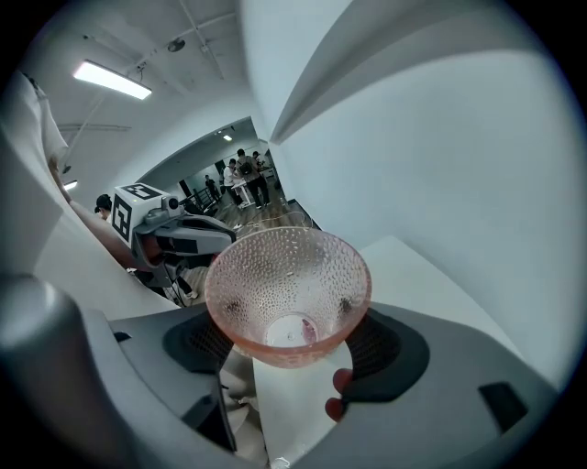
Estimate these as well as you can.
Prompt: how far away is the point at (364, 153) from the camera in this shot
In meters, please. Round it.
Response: approx. 0.53 meters

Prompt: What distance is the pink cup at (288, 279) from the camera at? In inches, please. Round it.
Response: approx. 4 inches

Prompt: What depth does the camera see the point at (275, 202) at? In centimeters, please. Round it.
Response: approx. 370 centimeters

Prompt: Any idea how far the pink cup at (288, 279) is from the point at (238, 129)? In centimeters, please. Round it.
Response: approx. 597 centimeters

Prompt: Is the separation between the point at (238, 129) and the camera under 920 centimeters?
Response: yes

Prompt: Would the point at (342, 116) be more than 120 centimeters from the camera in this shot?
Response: no

